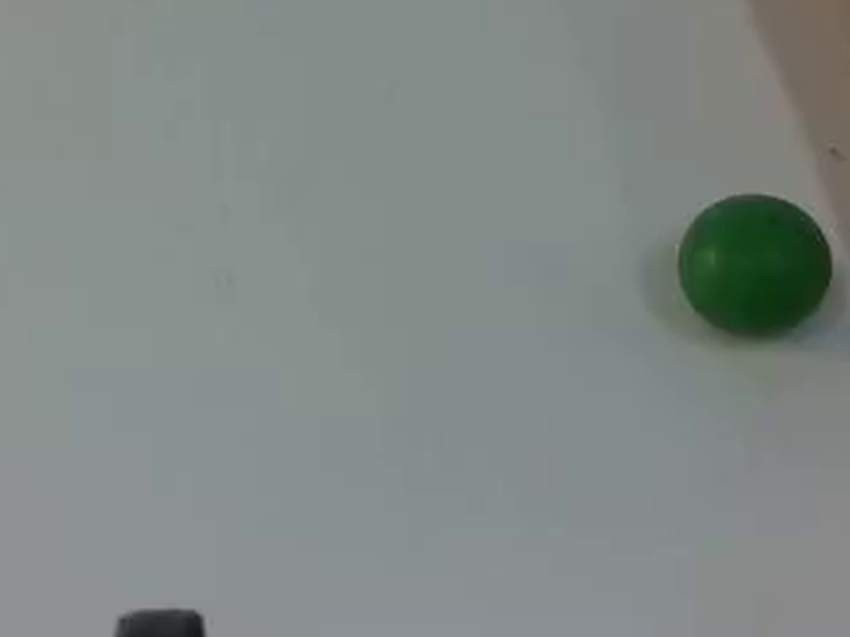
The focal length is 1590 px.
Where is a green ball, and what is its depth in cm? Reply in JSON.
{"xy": [752, 263], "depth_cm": 47.0}
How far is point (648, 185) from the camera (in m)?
0.54
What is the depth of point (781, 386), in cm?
48.5
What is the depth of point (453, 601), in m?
0.44
